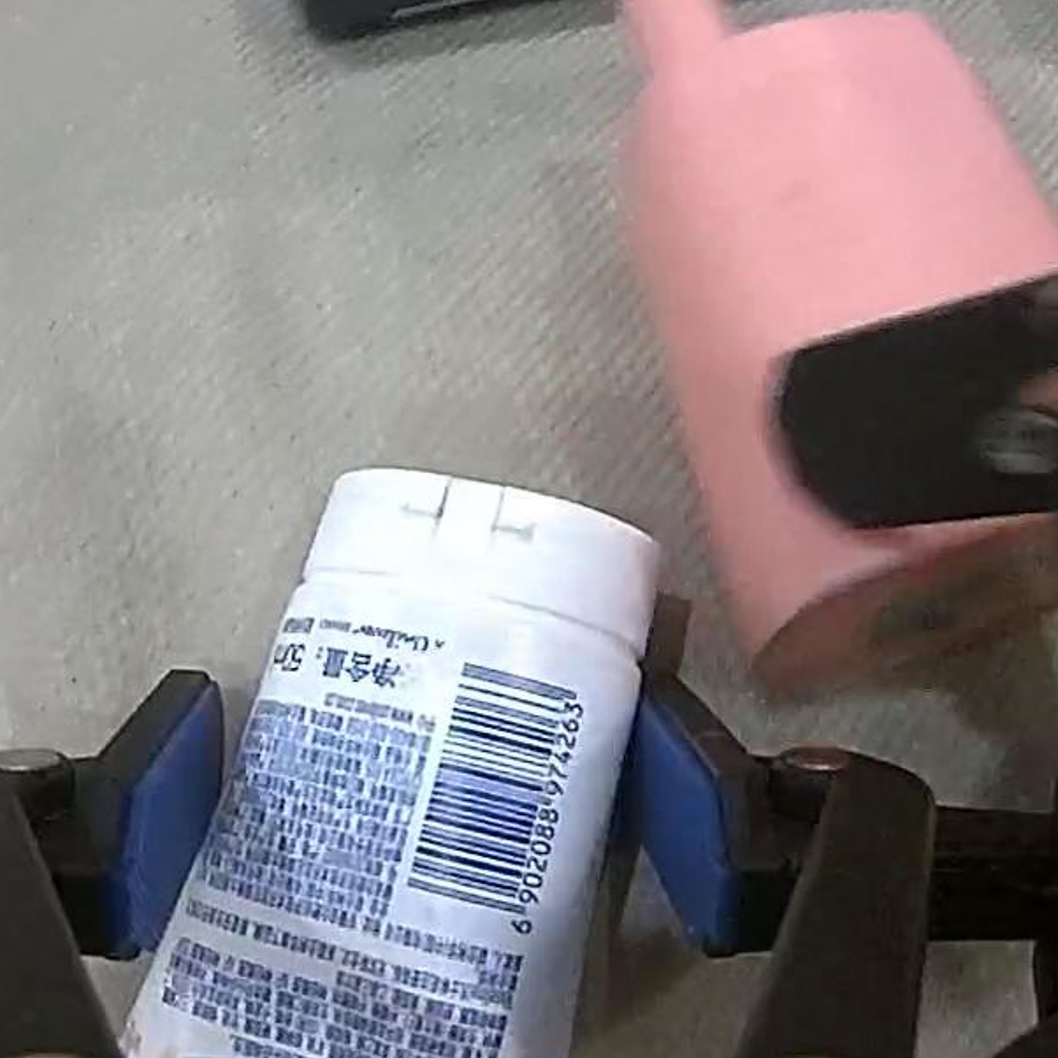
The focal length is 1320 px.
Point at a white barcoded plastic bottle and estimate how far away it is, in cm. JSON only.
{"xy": [410, 770], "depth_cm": 11.7}
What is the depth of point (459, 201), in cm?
18.0
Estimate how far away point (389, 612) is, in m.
0.12
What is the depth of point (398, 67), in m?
0.19
